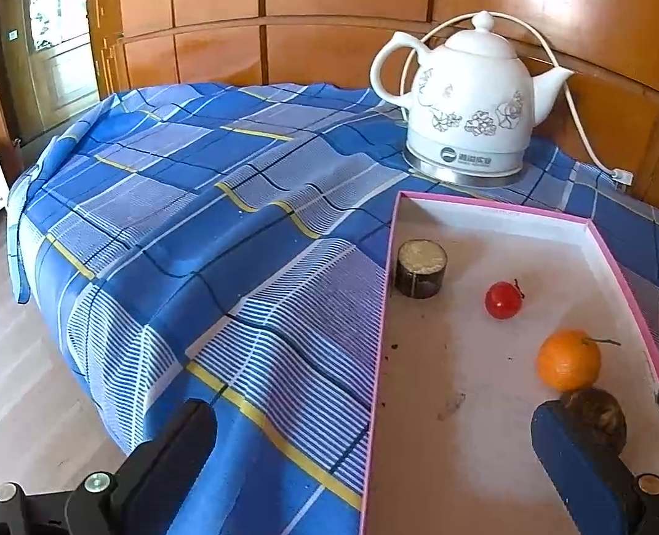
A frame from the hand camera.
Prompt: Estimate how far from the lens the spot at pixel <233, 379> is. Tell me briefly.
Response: Somewhere near 22.0 cm.

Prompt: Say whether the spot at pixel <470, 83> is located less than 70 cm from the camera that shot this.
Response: yes

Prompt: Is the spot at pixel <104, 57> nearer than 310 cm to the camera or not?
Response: yes

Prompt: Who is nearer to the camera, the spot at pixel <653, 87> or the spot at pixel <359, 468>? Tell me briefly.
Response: The spot at pixel <359, 468>, by the look of it.

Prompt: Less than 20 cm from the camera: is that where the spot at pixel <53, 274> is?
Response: no

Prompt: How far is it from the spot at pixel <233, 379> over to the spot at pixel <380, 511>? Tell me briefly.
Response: Approximately 11.7 cm.

